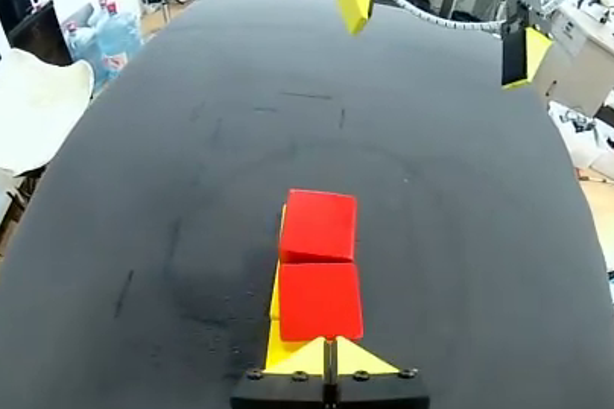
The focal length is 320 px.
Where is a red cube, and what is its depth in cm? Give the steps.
Location: (319, 292)
Edges: (280, 303), (359, 301)
Size in pixels = sqrt((359 - 280)**2 + (303 - 301)**2) = 79 px
True size ~ 3.0 cm
Distance = focal length * true size / size in pixels = 320 * 3.0 / 79 = 12.2 cm
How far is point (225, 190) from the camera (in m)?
0.280
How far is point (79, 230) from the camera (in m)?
0.240
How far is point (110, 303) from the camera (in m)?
0.212
